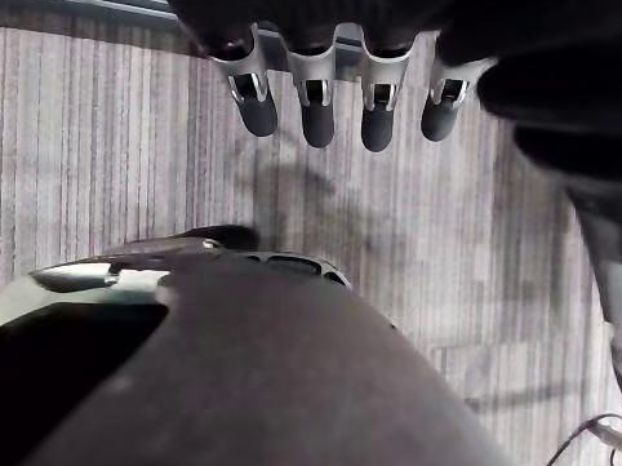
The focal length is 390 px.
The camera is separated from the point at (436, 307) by 25.6 inches.
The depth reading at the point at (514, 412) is 26.8 inches.
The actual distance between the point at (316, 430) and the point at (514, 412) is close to 30.2 inches.
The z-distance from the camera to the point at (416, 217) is 25.3 inches.
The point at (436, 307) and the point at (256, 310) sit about 23.2 inches from each other.
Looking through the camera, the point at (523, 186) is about 26.5 inches away.
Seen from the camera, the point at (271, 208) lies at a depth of 24.0 inches.
